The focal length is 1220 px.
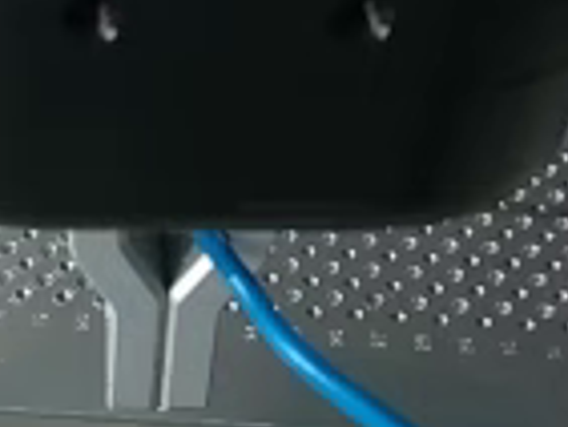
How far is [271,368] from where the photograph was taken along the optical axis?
0.565m

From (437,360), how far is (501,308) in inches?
1.98

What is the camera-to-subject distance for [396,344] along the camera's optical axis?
587mm

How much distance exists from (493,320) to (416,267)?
4.5 cm

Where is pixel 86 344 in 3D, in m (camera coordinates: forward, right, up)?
(0.558, -0.090, -0.060)

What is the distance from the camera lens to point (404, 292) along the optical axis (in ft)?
2.007

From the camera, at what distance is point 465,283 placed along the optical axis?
62.2cm

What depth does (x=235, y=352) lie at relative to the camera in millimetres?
569

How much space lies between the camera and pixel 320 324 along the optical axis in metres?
0.589

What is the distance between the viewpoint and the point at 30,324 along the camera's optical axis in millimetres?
562

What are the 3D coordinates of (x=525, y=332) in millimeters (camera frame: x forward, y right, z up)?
(604, 112, -57)

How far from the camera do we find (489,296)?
24.34 inches

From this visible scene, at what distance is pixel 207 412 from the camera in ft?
1.774

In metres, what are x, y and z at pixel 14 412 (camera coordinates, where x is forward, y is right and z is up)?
(0.525, -0.117, -0.087)

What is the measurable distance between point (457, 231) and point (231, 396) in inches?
6.47
